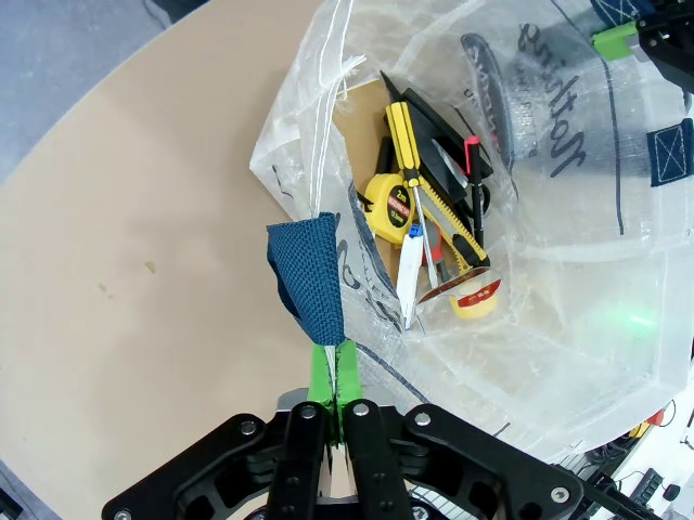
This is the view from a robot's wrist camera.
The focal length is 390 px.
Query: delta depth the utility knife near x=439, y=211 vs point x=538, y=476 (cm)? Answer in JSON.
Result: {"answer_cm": 20.4}
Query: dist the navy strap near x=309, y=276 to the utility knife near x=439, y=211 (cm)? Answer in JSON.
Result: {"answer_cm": 17.5}
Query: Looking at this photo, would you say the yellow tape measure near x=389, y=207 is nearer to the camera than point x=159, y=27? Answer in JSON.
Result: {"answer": true}
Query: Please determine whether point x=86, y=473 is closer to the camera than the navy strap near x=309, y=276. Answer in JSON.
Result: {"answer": false}
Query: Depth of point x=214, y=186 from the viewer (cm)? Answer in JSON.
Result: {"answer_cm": 35.9}
